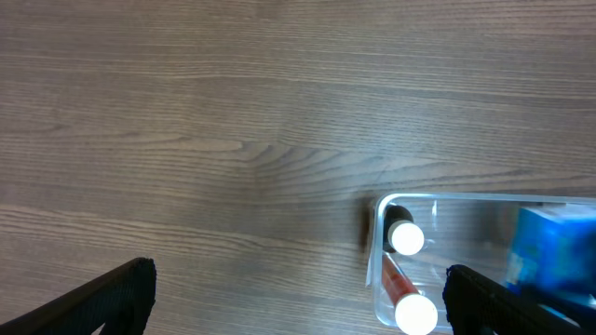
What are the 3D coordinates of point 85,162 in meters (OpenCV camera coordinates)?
(-0.298, -0.009, 0.416)

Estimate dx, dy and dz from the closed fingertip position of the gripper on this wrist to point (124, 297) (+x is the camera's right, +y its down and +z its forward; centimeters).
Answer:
(-4.5, 0.0, -1.6)

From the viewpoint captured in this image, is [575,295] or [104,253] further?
[104,253]

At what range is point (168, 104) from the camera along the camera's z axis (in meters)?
0.413

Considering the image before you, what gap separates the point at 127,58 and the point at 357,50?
31.9 cm

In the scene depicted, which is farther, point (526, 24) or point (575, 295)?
point (526, 24)

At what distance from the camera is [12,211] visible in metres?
0.419

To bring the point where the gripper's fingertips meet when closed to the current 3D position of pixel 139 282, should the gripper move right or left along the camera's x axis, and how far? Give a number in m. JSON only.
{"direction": "left", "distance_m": 0.045}

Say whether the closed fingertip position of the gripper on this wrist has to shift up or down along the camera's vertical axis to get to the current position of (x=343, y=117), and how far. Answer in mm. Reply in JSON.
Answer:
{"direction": "up", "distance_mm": 101}

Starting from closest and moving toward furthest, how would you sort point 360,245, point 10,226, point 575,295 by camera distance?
point 575,295, point 360,245, point 10,226

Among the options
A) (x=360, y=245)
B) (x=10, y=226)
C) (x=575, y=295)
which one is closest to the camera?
(x=575, y=295)

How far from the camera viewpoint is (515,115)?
38.9 centimetres

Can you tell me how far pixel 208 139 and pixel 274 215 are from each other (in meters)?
0.136

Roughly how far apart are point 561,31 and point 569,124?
4.83 inches

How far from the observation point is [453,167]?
0.390m

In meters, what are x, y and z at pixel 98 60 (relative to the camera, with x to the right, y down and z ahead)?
(-0.284, -0.154, 0.422)

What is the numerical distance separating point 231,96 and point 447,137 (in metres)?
0.291

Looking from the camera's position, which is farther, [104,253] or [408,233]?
[104,253]

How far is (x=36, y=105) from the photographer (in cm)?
42.4

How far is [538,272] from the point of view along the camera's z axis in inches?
10.80

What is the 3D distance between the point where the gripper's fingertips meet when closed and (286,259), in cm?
31.2

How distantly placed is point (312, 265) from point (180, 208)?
192mm

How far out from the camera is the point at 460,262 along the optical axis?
1.261ft

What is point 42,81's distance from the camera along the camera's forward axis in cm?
42.5

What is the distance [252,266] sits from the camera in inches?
15.63

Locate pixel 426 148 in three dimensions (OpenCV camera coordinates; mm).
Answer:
(164, -27, 393)

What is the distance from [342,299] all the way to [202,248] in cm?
19.5
